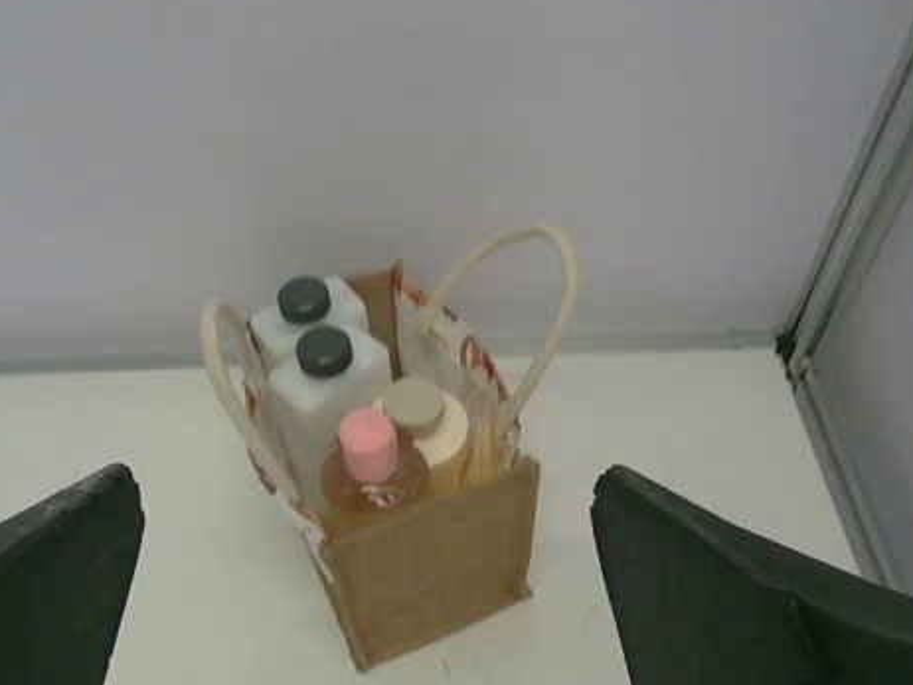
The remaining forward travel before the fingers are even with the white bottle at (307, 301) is 29.3 centimetres.
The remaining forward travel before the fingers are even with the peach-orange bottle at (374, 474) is 14.8 centimetres.
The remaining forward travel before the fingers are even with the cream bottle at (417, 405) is 21.8 centimetres.
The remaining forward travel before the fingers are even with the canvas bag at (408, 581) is 12.6 centimetres.
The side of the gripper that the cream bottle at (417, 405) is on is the right.
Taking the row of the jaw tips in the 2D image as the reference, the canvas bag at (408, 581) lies below it.
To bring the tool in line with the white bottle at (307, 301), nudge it left.
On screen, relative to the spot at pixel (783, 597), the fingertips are higher.
